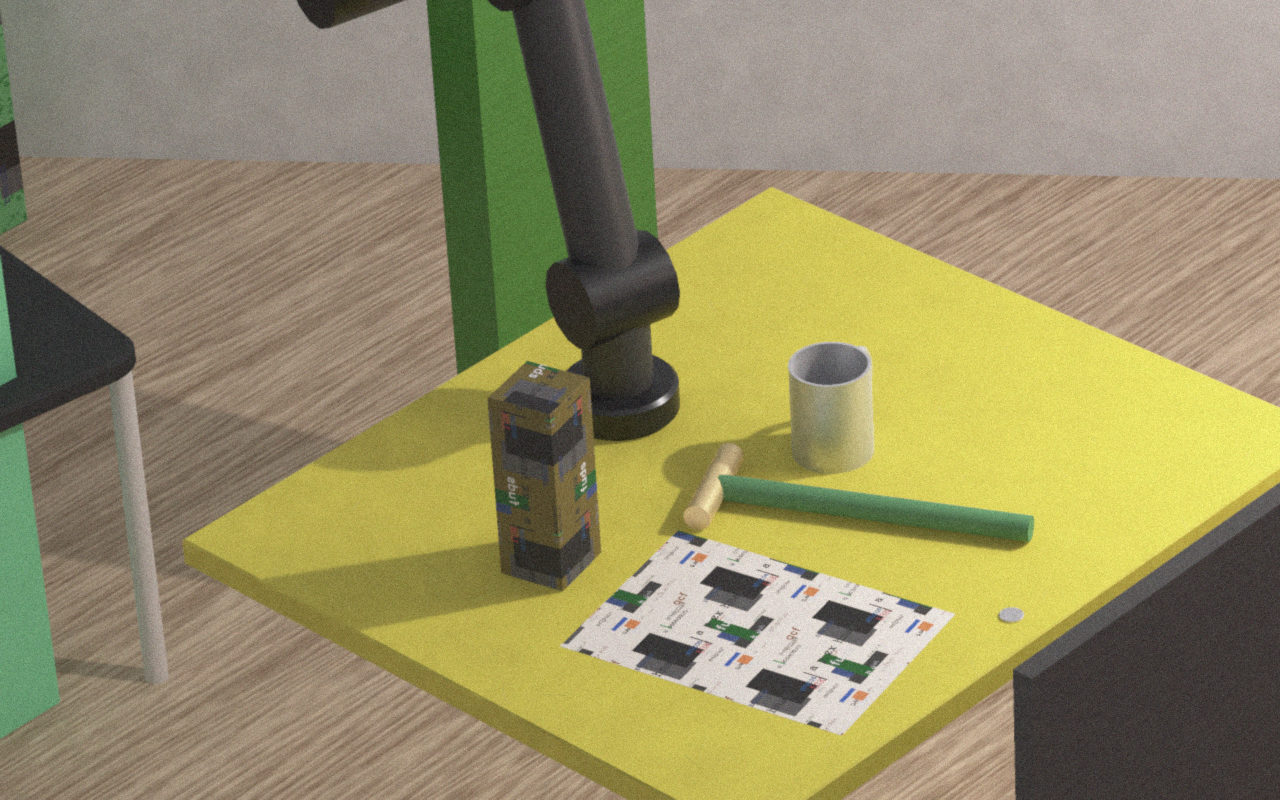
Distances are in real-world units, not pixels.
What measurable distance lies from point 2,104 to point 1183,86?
155.9 cm

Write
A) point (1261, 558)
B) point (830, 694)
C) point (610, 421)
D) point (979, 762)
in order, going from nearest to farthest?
1. point (1261, 558)
2. point (830, 694)
3. point (610, 421)
4. point (979, 762)

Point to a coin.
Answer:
[1011,615]

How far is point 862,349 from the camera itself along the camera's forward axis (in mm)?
5364

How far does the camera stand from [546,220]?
252.70 inches

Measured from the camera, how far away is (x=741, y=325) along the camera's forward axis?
5569 millimetres

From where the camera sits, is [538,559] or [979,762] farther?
[979,762]

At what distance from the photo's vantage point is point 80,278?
7.388 m

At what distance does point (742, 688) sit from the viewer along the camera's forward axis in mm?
5056

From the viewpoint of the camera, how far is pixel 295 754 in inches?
255.14

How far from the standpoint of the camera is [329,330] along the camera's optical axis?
724.8 cm

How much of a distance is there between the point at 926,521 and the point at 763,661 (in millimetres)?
249

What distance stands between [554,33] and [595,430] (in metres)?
0.401

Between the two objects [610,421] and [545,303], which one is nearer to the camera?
[610,421]

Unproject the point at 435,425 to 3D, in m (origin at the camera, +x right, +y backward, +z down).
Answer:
(-0.199, -5.446, 0.025)

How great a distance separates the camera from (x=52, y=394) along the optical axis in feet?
20.711

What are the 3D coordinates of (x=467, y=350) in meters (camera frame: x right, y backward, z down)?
(-0.200, -6.482, -0.057)

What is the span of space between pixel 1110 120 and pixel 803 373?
214.9cm
